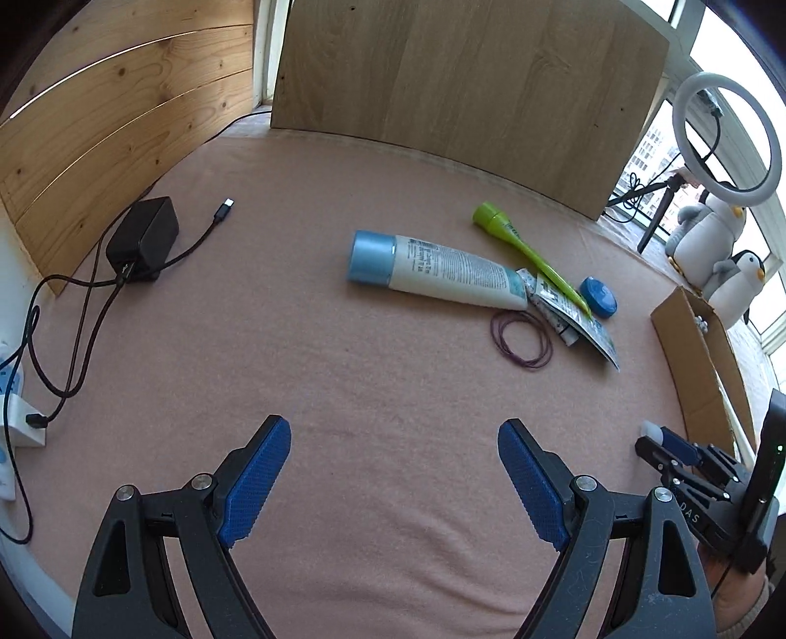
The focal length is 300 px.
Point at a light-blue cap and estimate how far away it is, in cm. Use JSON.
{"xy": [372, 258], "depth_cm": 19.6}
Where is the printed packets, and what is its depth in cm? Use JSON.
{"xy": [575, 315], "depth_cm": 22.2}
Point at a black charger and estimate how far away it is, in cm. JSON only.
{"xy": [143, 239], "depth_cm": 14.9}
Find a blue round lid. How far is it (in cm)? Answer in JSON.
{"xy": [598, 296], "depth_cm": 26.1}
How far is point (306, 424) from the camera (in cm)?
15.5
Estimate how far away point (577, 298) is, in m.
0.239
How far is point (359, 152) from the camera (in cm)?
33.4
